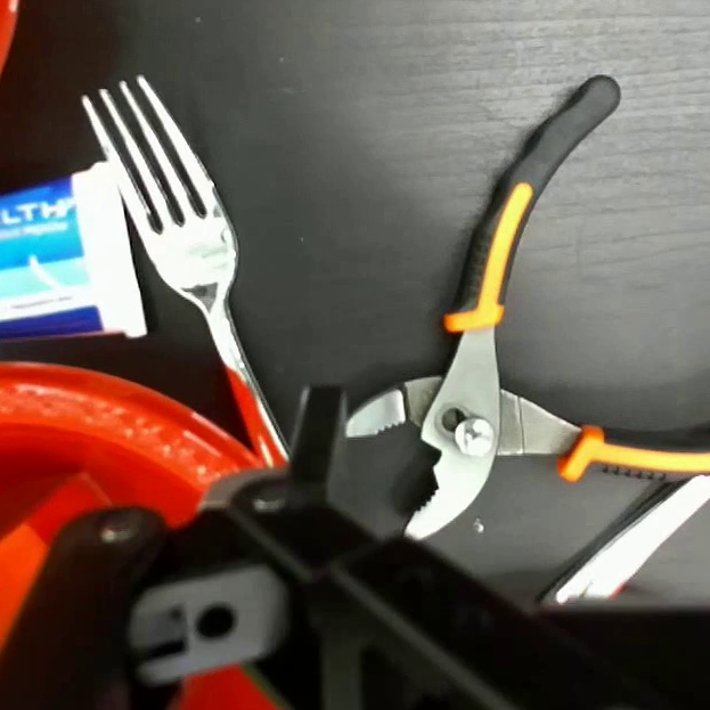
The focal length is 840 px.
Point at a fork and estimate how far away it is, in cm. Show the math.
Pixel: (178, 213)
Endpoints: (168, 285), (236, 255)
Size in the image = sqrt((236 - 168)^2 + (285 - 255)^2) = 74 px
Physical size ≈ 2.2 cm
Depth = focal length * physical size / size in the image = 840 * 2.2 / 74 = 25.0 cm
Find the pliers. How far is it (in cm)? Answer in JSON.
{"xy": [476, 422], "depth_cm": 25.3}
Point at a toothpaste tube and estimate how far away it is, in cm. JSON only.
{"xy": [10, 268], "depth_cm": 23.7}
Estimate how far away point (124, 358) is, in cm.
25.8
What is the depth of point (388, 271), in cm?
26.5
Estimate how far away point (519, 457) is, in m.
0.27
